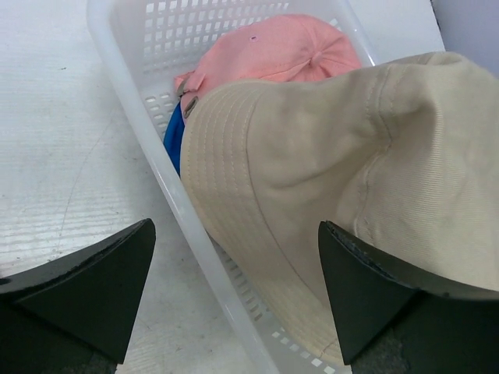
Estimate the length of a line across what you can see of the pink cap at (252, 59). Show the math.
Actual span ≈ 17.2 cm
Endpoints: (174, 81), (344, 35)
Span in pixels = √((344 - 174)² + (81 - 35)²) = 176 px
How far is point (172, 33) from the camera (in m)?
0.273
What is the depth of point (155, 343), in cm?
26.9
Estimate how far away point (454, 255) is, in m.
0.122
